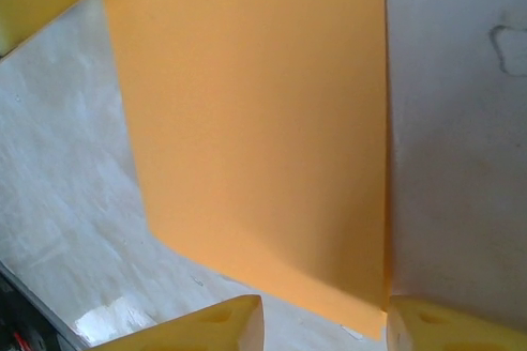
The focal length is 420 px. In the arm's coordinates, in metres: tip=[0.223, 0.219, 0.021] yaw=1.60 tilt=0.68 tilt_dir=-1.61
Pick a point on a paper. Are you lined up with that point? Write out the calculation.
Paper: pixel (259, 89)
Going straight down, the gripper lands at: (355, 289)
Gap right in the image: about -0.028 m
Gap up in the image: about 0.046 m
Image right, in the arm's axes = (cos(yaw), sin(yaw)) = (cos(1.60), sin(1.60)) = (-0.029, 1.000)
Image up, in the arm's axes = (-sin(yaw), cos(yaw)) = (-1.000, -0.029)
Move = gap right * image right + gap up * image up = -0.028 * (-0.029, 1.000) + 0.046 * (-1.000, -0.029) = (-0.045, -0.029) m
New position = tip + move = (0.223, 0.219) + (-0.045, -0.029) = (0.178, 0.190) m
Distance to move = sqrt((-0.045)^2 + (-0.029)^2) = 0.054 m
Lined up (within 0.02 m)? 0.054 >= 0.02, so no
